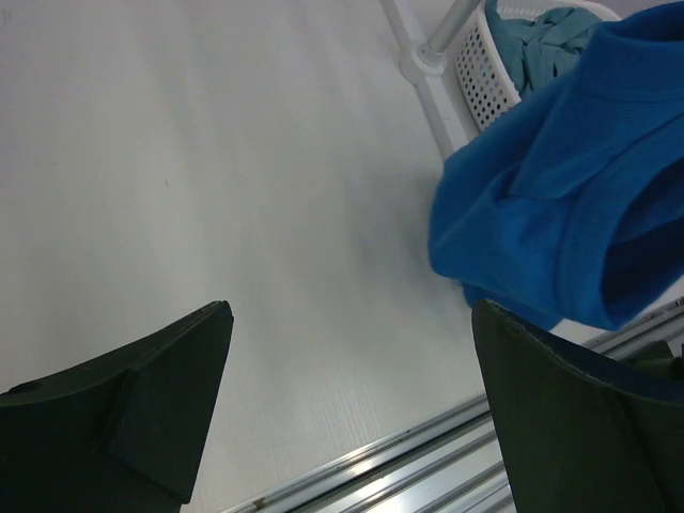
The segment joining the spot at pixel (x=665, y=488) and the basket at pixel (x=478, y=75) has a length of 0.55 m.
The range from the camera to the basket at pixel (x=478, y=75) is 0.53 m.
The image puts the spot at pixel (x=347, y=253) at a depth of 0.42 m.
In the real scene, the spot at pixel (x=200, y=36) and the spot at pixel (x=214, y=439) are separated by 0.39 m, point to point.
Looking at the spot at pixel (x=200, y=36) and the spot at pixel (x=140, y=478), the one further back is the spot at pixel (x=200, y=36).
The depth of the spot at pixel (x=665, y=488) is 0.06 m.
